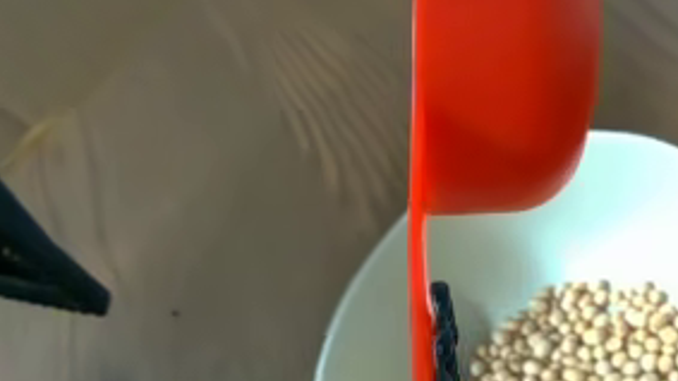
- Find the distance between the scoop seen at (501, 34) and the camera. Answer in cm. Format: JSON
- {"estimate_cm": 10.7}
- Is the surface at (202, 13) at a shallower depth than the surface at (386, 34)? Format: JSON
- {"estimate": false}
- Is it the surface at (523, 221) or the surface at (192, 20) that's closer to the camera? Format: JSON
- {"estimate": "surface at (523, 221)"}
- What's the depth to the surface at (386, 286)? Answer in cm. Format: JSON
- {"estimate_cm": 31.0}
- distance camera the surface at (346, 365)
Answer in cm. Format: JSON
- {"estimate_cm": 29.7}
